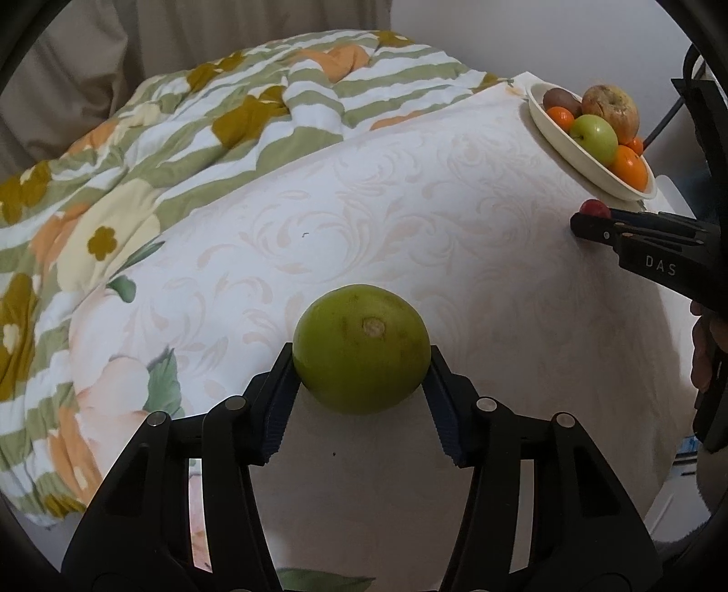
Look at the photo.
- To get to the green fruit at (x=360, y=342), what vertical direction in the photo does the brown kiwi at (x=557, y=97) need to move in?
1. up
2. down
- 2
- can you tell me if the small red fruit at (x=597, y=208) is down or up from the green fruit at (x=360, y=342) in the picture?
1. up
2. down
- 1
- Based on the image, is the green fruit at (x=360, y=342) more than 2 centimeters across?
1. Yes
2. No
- 1
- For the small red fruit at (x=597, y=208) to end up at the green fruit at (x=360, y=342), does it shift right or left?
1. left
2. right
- 1
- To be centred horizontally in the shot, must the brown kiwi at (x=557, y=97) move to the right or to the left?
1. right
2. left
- 2
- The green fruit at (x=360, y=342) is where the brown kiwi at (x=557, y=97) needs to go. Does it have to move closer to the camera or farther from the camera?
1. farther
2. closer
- 2
